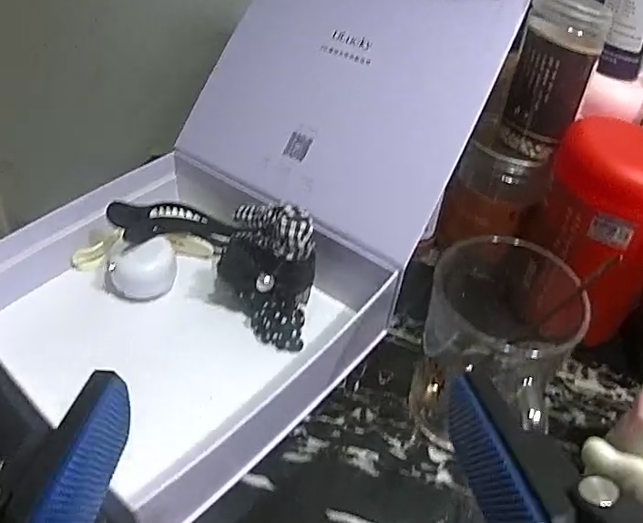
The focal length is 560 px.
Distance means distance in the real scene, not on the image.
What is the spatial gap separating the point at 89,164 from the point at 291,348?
0.548 m

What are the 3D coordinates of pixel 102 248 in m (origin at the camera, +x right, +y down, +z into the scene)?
(-0.174, -0.009, 0.422)

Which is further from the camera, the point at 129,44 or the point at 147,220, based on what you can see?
the point at 129,44

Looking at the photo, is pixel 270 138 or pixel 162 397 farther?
pixel 270 138

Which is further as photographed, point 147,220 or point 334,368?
point 147,220

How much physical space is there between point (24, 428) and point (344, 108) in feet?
1.021

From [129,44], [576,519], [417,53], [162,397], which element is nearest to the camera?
[576,519]

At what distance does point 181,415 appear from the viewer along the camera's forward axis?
1.096 feet

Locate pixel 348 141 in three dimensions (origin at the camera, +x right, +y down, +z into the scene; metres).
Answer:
(0.019, -0.085, 0.391)

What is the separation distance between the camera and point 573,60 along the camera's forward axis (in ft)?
1.112

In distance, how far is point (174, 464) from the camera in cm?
30.8

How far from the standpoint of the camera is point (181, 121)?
677 mm

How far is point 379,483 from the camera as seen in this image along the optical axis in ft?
1.026

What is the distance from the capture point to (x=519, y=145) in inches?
15.52

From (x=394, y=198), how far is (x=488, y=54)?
12.0 centimetres

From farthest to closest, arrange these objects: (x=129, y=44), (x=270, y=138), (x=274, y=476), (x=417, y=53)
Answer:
(x=129, y=44), (x=270, y=138), (x=417, y=53), (x=274, y=476)

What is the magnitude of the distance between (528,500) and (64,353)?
350 mm

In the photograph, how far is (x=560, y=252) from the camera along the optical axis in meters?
0.367

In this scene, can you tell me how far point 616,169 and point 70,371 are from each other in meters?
0.381

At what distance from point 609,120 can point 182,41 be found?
1.557 feet

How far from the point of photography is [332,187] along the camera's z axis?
392 mm

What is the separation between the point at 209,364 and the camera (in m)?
0.366

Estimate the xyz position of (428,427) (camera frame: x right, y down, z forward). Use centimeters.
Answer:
(6.6, 10.1, 32.8)
